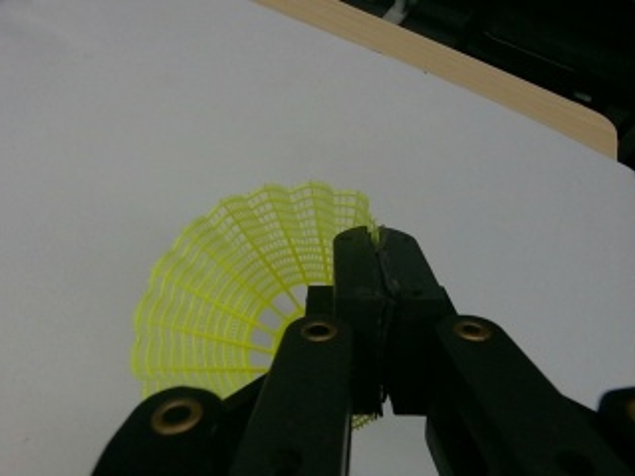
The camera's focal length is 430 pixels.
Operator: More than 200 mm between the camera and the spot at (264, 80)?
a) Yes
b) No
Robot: a
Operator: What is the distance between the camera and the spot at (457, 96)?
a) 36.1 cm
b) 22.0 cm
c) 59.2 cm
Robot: a
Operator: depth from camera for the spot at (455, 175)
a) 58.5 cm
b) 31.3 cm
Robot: b
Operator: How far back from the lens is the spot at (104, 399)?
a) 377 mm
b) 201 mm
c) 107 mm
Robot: b
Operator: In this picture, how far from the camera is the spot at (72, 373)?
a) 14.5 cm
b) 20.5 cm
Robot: b
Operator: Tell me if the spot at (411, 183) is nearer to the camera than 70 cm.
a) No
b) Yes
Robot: b
